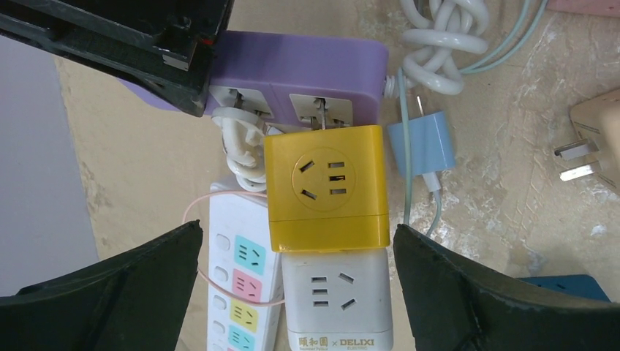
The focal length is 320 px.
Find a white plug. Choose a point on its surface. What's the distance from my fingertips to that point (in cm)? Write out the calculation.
Where the fingertips would meet: at (297, 229), depth: about 14.8 cm
White plug: at (336, 281), depth: about 14.8 cm
Forward = object depth - fingertip depth = 14.8 - 14.8 = 0.0 cm
Right of the fingertips: about 1.8 cm
Down from the fingertips: about 2.5 cm
Total distance = sqrt(forward^2 + right^2 + down^2) = sqrt(0.0^2 + 1.8^2 + 2.5^2) = 3.1 cm
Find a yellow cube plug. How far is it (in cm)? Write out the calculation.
Pixel: (324, 164)
Edges: (322, 130), (331, 251)
Size in the image = sqrt((331 - 322)^2 + (251 - 130)^2) = 121 px
Physical size: about 5.4 cm
Distance from the camera = focal length * physical size / size in the image = 320 * 5.4 / 121 = 14.3 cm
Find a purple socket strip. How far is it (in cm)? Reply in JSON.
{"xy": [283, 65], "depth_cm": 15.4}
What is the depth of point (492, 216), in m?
0.249
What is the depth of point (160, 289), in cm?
10.5
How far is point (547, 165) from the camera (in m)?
0.226
